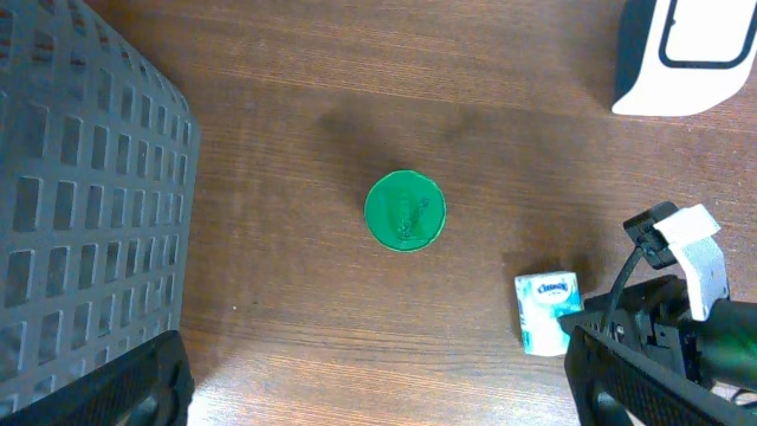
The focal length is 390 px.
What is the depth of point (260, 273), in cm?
39.7
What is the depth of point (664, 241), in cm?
26.5
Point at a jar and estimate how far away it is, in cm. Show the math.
Location: (405, 212)
Edges: (364, 211), (446, 211)
Size in pixels = 446 - 364 = 82 px
Actual size ~ 6.6 cm
Distance = focal length * actual size / size in pixels = 390 * 6.6 / 82 = 31.4 cm
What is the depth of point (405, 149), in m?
0.40
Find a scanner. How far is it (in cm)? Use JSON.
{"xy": [686, 53], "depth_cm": 32.1}
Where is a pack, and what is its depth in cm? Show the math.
Location: (547, 310)
Edges: (546, 274), (555, 355)
Size in pixels = sqrt((555 - 546)**2 + (355 - 274)**2) = 81 px
Actual size ~ 7.7 cm
Distance = focal length * actual size / size in pixels = 390 * 7.7 / 81 = 37.1 cm
